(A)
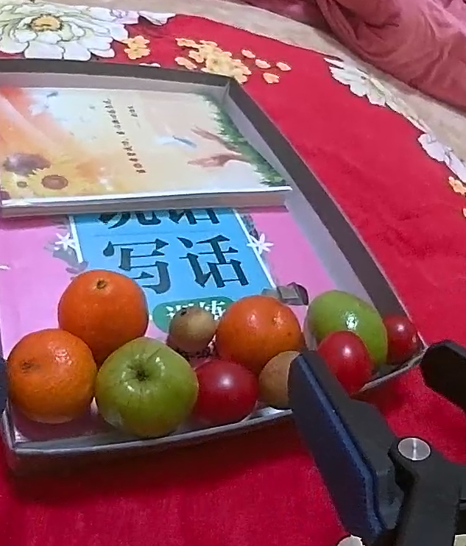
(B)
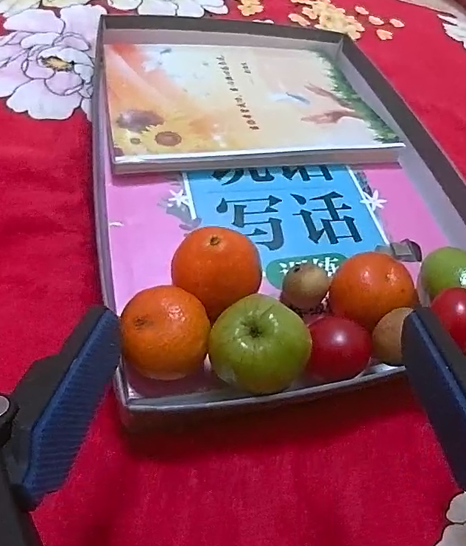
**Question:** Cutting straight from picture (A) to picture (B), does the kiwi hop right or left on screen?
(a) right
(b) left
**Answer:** a

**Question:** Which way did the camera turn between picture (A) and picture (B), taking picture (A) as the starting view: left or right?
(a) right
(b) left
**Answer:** b

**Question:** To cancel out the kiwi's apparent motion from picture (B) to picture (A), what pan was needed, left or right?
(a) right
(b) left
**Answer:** b

